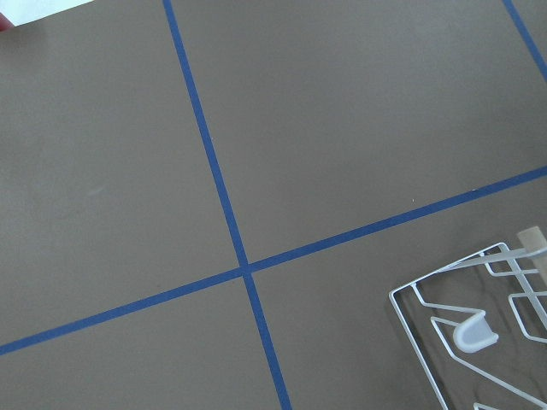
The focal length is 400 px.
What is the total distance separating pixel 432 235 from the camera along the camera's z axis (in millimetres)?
433

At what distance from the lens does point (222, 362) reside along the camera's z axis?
0.420m

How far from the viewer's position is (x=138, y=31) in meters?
0.517

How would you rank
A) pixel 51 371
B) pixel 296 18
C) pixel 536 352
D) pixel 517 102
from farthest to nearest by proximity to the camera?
pixel 296 18 > pixel 517 102 > pixel 51 371 > pixel 536 352

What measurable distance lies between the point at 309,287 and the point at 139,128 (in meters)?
0.280

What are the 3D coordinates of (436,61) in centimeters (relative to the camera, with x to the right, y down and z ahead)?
(19.7, -17.6, 47.9)

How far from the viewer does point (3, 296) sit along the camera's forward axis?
45.3 cm

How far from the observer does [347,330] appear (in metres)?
0.418

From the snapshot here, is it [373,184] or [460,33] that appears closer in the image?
[373,184]

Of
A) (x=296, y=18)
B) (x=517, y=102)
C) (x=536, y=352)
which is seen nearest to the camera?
(x=536, y=352)

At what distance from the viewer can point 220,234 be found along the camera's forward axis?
0.450m

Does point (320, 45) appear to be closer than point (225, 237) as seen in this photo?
No

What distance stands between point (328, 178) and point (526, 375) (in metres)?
0.284

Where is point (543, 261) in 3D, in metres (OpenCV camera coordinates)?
(0.174, 0.036, 0.255)

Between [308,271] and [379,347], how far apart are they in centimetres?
10.6

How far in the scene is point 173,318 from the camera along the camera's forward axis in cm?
43.4

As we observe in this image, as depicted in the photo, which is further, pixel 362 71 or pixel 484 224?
pixel 362 71

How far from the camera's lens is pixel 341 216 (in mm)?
445

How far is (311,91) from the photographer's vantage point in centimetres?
48.1

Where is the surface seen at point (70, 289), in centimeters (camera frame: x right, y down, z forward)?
(-23.0, 9.3, 44.9)

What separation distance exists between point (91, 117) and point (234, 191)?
207 mm

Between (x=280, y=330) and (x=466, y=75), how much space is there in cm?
36.7

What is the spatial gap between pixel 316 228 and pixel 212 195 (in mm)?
126
